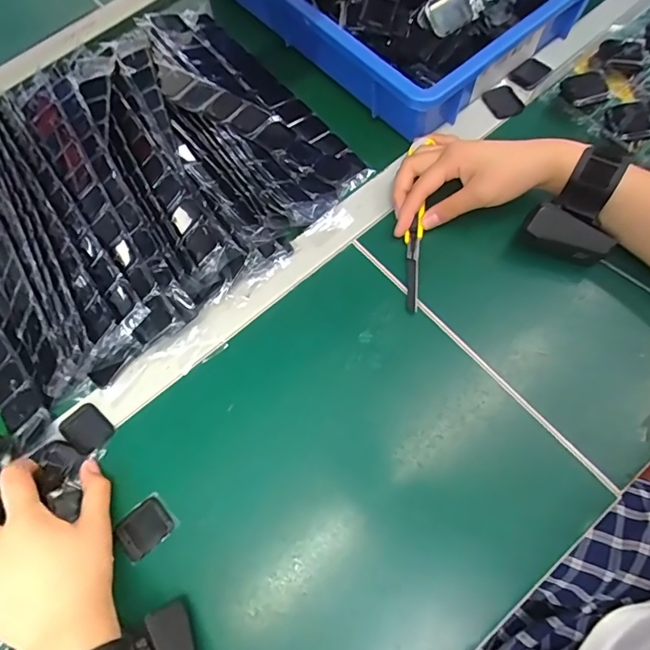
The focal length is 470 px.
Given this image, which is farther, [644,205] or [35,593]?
[644,205]

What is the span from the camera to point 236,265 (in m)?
0.423

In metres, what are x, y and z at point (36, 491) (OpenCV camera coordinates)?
(-0.210, 0.121, 0.338)

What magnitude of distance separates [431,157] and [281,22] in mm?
260

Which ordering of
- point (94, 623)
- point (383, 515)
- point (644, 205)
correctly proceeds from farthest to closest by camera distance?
1. point (383, 515)
2. point (644, 205)
3. point (94, 623)

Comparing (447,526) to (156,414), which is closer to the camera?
(156,414)

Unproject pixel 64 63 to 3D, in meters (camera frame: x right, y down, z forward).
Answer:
(-0.296, -0.297, 0.529)

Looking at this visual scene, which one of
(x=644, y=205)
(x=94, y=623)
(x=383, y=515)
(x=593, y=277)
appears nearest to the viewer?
(x=94, y=623)

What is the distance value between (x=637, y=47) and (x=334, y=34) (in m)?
0.318

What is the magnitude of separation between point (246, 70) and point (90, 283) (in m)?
0.325

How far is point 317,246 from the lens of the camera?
0.446 metres

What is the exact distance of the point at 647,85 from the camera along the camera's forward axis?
1.588 ft

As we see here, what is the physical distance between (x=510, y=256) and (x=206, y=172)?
305 mm

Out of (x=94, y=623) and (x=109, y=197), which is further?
(x=109, y=197)

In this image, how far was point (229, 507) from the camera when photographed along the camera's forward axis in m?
0.424

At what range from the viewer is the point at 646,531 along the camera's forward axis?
1.379ft

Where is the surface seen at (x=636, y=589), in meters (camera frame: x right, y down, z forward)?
(0.277, 0.235, 0.414)

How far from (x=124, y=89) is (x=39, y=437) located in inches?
14.35

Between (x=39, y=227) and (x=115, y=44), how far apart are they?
269 millimetres

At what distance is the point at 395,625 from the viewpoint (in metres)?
0.491

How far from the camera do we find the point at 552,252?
41.2cm

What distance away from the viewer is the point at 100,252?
1.353 feet

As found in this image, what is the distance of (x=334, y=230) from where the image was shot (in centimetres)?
44.5
